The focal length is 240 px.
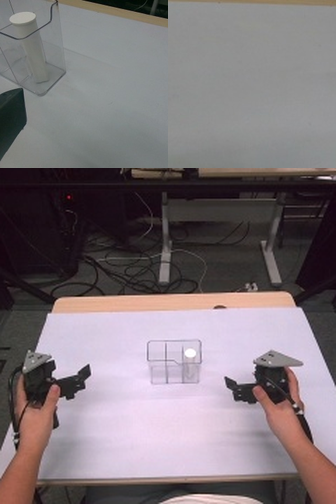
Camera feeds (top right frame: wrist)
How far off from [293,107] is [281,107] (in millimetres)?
13

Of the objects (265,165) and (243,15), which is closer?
(265,165)

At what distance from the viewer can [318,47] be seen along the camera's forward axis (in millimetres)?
331

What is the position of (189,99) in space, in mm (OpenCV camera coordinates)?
(-60, 16, 232)

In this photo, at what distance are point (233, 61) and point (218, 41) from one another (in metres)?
0.04

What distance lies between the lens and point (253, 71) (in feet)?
0.90

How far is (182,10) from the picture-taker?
33.8 cm

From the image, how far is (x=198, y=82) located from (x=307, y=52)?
153 millimetres

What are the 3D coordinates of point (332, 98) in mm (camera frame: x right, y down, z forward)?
(89, 17, 266)

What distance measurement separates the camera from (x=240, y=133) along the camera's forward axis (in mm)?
216

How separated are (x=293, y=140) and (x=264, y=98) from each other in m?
0.05

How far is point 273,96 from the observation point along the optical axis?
0.832 ft

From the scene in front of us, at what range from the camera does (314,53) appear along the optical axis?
320mm

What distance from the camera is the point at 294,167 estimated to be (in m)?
0.20

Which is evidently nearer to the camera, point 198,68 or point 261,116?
point 261,116

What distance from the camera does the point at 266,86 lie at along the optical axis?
0.861 feet

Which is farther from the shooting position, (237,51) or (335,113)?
(237,51)

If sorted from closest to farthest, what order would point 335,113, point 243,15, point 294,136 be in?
point 294,136 < point 335,113 < point 243,15

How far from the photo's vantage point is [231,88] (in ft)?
0.82

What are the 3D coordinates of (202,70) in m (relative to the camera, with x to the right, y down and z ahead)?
(-0.053, -0.015, 0.263)

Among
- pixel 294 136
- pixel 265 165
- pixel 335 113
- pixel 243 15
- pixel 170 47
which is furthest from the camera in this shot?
pixel 243 15

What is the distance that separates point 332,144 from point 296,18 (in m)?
0.22

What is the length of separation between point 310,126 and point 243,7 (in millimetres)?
223
